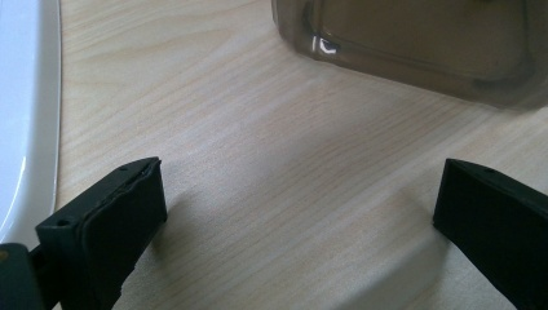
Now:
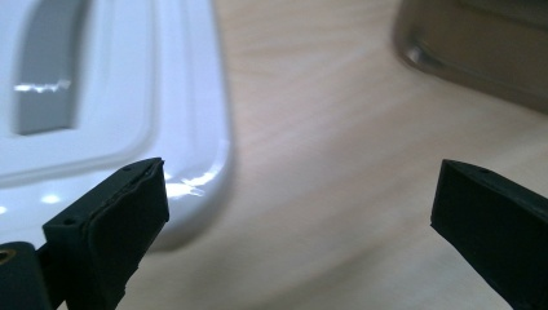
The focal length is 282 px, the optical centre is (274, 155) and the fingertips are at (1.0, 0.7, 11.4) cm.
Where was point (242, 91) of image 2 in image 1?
[80, 109]
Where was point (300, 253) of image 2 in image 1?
out of view
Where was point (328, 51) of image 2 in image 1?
[202, 44]
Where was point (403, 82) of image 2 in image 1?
[294, 74]
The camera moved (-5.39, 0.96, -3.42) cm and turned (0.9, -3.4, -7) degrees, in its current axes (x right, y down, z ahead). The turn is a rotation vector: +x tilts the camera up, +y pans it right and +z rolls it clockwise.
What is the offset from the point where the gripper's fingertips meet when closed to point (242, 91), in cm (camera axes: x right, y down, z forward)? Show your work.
Match in image 1: (80, 109)
Lens distortion: small
Without the rotation = (80, 109) rotated by (-0.9, 3.4, 7) degrees = (111, 94)
Shift in x = 111 - 242 = -131 px
Pixels from centre = 111 - 274 = -163 px
Depth = (focal length * move right - pixels from centre * move ahead) / shift = (282 * (-5.39) - (-163) * (-3.42)) / (-131) = (-1519.98 - 557.46) / (-131) = -2077.44 / (-131) = 15.9 cm
Right of the camera = (x - centre x) * depth / focal length = (242 - 274) * 15.9 / 282 = -1.8 cm
Down from the camera = (y - centre y) * depth / focal length = (91 - 155) * 15.9 / 282 = -3.6 cm
From the fingertips = (right, down, depth) - fingertips = (-1.8, -3.6, 15.9) - (1.0, 0.7, 11.4) = (-2.8, -4.3, 4.5) cm
Between the fingers? no
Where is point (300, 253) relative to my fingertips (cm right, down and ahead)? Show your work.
Match in image 1: out of view, so can't triangulate
Depth ≈ 11.9 cm
Right of the camera = (x - centre x) * depth / focal length = (300 - 274) * 11.9 / 282 = 1.1 cm
Down from the camera = (y - centre y) * depth / focal length = (253 - 155) * 11.9 / 282 = 4.1 cm
From the fingertips = (right, down, depth) - fingertips = (1.1, 4.1, 11.9) - (1.0, 0.7, 11.4) = (0.1, 3.4, 0.5) cm
Between the fingers? no
